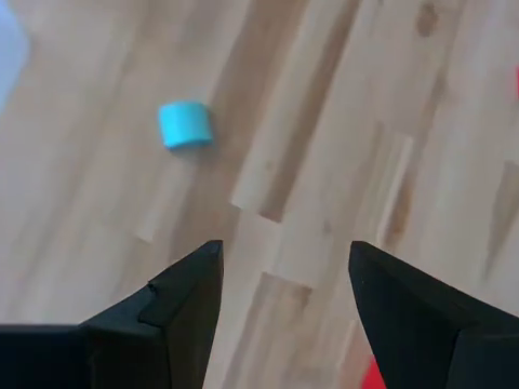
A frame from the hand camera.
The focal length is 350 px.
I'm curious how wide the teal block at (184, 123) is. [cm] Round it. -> 4 cm
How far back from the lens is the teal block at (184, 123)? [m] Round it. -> 0.26 m
